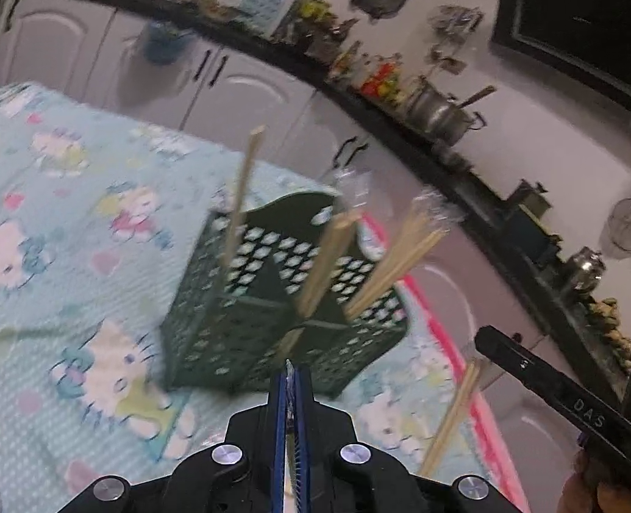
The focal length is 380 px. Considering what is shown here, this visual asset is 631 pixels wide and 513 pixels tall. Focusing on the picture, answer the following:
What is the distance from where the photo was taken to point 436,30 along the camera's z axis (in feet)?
5.47

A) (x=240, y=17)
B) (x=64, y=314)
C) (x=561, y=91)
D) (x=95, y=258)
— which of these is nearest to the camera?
(x=64, y=314)

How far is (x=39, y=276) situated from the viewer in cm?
25.5

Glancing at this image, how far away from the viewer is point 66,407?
194 mm

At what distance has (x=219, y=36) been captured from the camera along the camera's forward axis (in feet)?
3.69

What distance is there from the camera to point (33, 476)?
0.14 m

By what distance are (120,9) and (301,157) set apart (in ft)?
2.83

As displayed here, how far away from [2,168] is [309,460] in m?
0.45

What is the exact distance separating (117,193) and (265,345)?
282mm

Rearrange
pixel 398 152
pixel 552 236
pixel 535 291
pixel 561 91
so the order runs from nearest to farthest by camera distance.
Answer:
pixel 535 291 < pixel 552 236 < pixel 398 152 < pixel 561 91

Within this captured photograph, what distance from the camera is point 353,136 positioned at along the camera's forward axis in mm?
1140

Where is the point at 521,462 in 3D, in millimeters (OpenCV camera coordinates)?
(365, 339, 504)

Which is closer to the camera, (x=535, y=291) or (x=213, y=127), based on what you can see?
(x=535, y=291)

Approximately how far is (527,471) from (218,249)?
0.62 m

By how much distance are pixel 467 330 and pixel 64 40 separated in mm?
1453

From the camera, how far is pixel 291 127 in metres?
1.45

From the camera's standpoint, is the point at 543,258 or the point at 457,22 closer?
the point at 543,258

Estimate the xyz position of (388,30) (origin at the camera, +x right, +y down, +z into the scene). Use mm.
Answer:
(421, -1245, 1770)

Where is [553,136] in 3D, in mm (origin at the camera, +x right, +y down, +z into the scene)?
(867, -451, 1120)

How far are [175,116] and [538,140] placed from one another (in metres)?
1.34

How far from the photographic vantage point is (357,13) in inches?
65.94

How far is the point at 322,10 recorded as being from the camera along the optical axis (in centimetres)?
155.7

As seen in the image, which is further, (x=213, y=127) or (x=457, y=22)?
(x=457, y=22)
